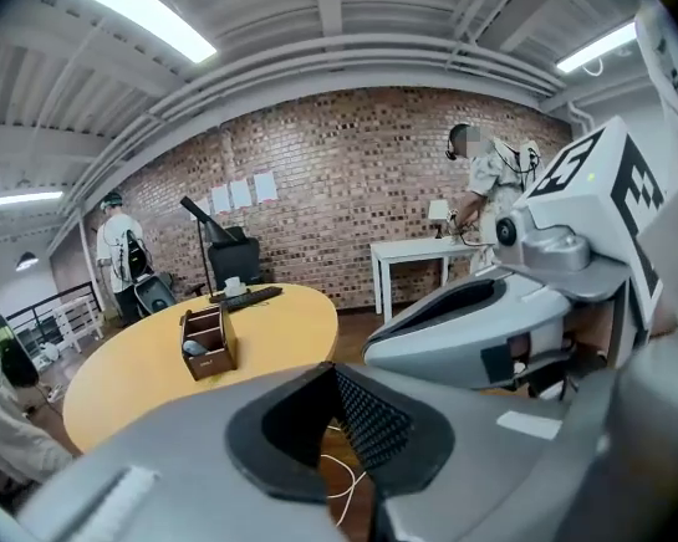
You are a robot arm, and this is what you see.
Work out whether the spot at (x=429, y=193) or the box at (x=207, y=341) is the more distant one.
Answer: the spot at (x=429, y=193)
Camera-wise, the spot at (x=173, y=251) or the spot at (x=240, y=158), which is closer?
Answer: the spot at (x=240, y=158)
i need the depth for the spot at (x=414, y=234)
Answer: approx. 1.85 meters
